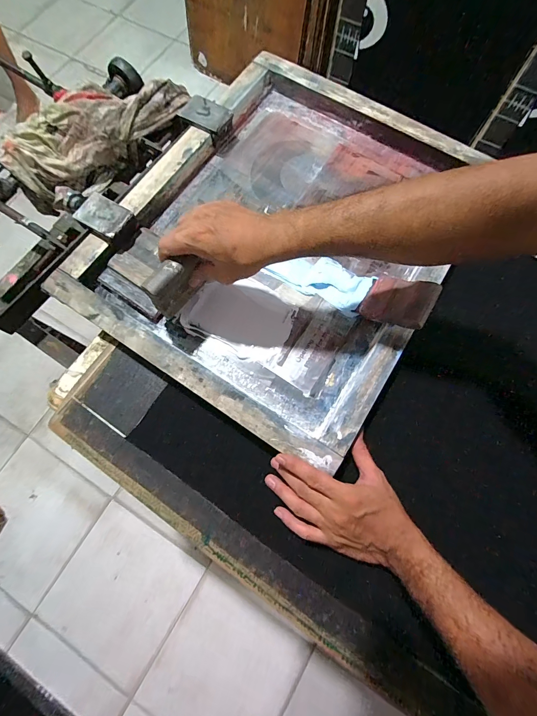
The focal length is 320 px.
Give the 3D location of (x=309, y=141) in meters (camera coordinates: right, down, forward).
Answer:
(0.074, -0.385, 0.554)

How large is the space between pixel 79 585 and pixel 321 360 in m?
1.178

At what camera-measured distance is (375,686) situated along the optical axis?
1.159 feet

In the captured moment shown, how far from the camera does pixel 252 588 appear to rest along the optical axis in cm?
37.3

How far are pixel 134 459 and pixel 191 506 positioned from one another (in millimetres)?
97

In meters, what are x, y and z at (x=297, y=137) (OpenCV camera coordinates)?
(0.052, -0.394, 0.555)

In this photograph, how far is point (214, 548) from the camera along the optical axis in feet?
1.261

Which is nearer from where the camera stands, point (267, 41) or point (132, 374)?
point (132, 374)

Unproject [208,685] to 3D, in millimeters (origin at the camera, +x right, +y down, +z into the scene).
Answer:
(-187, 1019, 1003)

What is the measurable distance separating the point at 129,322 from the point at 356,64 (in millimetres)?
1719

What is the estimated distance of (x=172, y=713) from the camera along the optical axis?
0.961m

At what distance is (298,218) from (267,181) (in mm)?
265

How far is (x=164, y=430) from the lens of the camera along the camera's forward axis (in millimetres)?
429

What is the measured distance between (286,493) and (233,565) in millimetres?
104

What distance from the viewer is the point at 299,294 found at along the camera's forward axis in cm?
47.2

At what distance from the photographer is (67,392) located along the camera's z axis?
44.2 centimetres

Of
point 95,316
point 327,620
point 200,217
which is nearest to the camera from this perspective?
point 200,217

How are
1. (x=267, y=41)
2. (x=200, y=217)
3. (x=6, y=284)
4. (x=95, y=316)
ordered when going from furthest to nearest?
(x=267, y=41), (x=6, y=284), (x=95, y=316), (x=200, y=217)

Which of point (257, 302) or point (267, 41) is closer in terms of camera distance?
point (257, 302)

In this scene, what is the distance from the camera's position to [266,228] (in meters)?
0.329

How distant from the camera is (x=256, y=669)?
40.54 inches

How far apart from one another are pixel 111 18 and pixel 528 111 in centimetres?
216.6

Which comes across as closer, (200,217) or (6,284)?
(200,217)
